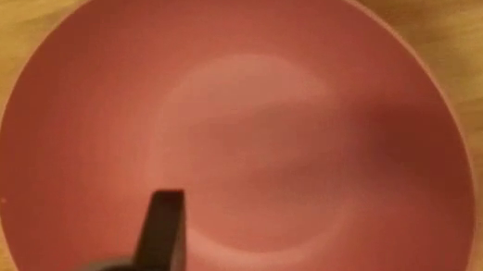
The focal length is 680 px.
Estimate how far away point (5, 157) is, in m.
0.26
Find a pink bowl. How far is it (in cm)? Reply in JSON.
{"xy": [219, 85], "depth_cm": 29.4}
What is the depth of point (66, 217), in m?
0.29
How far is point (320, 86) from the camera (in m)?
0.28
